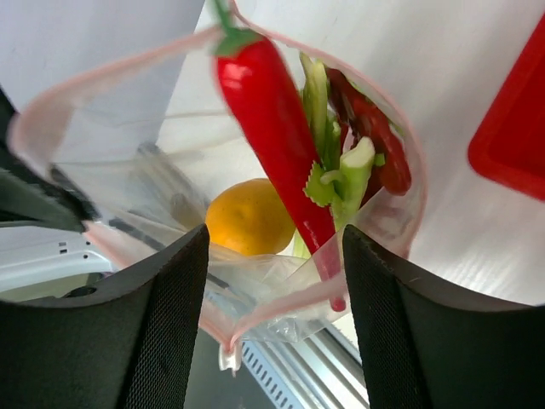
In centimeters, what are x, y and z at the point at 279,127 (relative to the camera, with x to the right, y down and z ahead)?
(0.2, -3.8, 16.1)

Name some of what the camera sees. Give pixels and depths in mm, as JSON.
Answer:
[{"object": "green stem", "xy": [317, 104], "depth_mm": 176}]

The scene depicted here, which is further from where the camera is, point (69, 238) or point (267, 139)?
point (69, 238)

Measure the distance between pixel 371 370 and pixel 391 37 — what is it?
1.235ft

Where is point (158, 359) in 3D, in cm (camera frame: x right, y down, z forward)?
(-3.2, 4.2, 9.0)

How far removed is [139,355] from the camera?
0.256 ft

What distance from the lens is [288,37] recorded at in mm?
472

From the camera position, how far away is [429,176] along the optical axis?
0.340m

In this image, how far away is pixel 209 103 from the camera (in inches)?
23.86

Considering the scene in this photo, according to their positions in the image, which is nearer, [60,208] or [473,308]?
[473,308]

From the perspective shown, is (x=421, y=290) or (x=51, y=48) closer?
(x=421, y=290)

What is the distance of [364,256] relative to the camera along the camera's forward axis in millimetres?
119

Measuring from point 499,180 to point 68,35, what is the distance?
65.7 cm

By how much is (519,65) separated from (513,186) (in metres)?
0.087

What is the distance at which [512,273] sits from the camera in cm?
28.9

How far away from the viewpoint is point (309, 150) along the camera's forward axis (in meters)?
0.175

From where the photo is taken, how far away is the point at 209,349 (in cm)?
56.4

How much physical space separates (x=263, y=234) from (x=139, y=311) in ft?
0.554
